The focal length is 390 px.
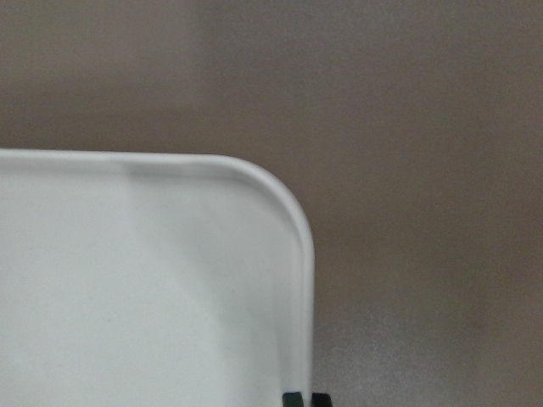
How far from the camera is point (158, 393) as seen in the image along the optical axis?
202mm

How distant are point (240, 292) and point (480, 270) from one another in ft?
0.362

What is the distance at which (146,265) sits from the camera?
191mm

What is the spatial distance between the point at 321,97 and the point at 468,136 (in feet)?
0.207

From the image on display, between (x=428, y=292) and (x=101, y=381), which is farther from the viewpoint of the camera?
(x=101, y=381)

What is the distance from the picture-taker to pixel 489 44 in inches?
6.07

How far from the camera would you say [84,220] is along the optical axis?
0.627 feet

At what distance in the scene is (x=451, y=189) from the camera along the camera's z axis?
0.555ft

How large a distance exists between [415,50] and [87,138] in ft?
0.499

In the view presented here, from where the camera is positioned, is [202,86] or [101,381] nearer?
[202,86]

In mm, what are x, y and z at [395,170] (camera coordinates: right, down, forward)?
(54, -14, 170)

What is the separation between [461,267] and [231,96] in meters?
0.128

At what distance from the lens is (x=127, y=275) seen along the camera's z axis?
0.193 meters

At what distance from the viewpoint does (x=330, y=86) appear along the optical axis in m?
0.166

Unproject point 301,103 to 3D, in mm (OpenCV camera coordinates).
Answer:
(13, -43, 170)

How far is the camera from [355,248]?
0.181 metres

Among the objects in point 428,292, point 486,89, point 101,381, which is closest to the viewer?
point 486,89

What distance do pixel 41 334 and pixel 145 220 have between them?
3.35 inches

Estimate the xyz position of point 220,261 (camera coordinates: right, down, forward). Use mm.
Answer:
(-25, 28, 188)

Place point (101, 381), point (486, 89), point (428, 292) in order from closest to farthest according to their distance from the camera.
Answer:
1. point (486, 89)
2. point (428, 292)
3. point (101, 381)

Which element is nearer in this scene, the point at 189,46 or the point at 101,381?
the point at 189,46

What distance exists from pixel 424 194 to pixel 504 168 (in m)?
0.033

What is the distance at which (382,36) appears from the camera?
0.521 feet
